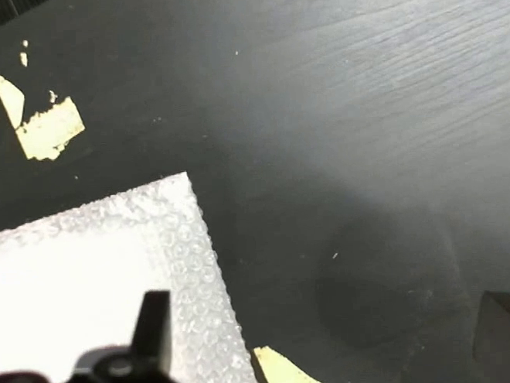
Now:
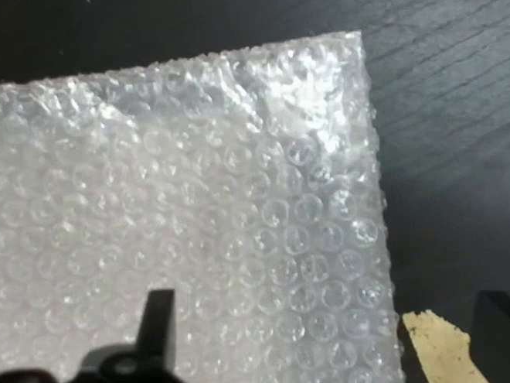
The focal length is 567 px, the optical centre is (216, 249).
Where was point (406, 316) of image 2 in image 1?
[255, 350]
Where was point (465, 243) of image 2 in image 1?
[283, 313]
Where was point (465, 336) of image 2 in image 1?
[285, 360]
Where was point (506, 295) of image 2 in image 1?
on the gripper
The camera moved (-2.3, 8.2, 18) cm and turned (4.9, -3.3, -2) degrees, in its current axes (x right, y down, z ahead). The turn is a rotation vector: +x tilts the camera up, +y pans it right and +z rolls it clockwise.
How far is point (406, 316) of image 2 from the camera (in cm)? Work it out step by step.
Same point in image 1: (255, 350)
Lens distortion: small
With the camera's turn undone = (255, 350) rotated by (-4.9, 3.3, 2) degrees = (285, 404)
Shift in x = 285 − 406 = -121 px
Pixels from centre = 285 − 216 = 69 px
Depth = (focal length × move right − pixels from centre × move ahead) / shift = (567 × (-2.3) − 69 × 18) / (-121) = (-1304.1 − 1242) / (-121) = -2546.1 / (-121) = 21.0 cm
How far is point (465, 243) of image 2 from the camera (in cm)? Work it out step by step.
Same point in image 1: (283, 313)
Lens distortion: small
With the camera's turn undone = (283, 313) rotated by (-4.9, 3.3, 2) degrees = (314, 366)
Shift in x = 314 − 465 = -151 px
Pixels from centre = 314 − 216 = 98 px
Depth = (focal length × move right − pixels from centre × move ahead) / shift = (567 × (-2.3) − 98 × 18) / (-151) = (-1304.1 − 1764) / (-151) = -3068.1 / (-151) = 20.3 cm
